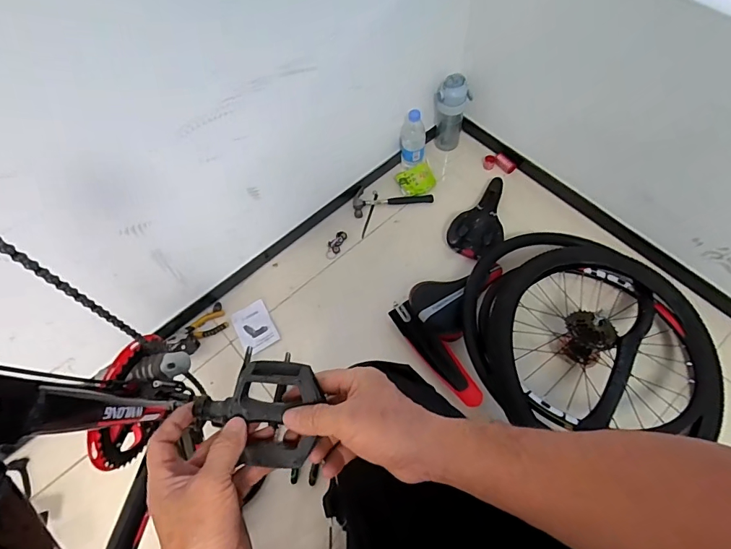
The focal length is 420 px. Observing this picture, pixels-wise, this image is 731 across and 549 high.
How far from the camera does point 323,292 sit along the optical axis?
43.50 inches

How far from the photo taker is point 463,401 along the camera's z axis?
36.08 inches

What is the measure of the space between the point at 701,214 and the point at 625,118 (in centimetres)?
26.0

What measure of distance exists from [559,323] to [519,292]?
128 mm

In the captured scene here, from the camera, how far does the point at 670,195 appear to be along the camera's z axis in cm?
92.3

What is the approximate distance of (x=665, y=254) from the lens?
1.027m

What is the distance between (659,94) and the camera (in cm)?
81.2

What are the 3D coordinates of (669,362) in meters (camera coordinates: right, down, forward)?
(0.653, 0.190, 0.912)

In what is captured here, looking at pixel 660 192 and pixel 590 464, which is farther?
pixel 660 192

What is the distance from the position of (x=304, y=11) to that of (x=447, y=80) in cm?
42.7

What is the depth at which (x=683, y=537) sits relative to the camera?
0.247 m

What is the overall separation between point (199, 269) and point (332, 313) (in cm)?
33.3

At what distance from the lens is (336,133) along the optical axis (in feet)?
3.522

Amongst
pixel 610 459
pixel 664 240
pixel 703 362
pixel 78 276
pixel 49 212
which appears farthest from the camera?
pixel 664 240

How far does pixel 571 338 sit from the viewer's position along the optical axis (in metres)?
0.915

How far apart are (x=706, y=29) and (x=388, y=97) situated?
2.204 ft

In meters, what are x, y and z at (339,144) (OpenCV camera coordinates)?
(-0.066, -0.337, 1.097)

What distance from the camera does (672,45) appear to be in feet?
2.365

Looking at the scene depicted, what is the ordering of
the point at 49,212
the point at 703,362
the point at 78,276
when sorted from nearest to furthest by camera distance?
1. the point at 49,212
2. the point at 78,276
3. the point at 703,362

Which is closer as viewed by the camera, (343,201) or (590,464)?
(590,464)

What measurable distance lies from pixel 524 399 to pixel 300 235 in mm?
707

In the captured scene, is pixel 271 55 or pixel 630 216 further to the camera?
pixel 630 216

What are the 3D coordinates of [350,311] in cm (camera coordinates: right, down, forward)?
(-3.7, 9.2, 105.2)
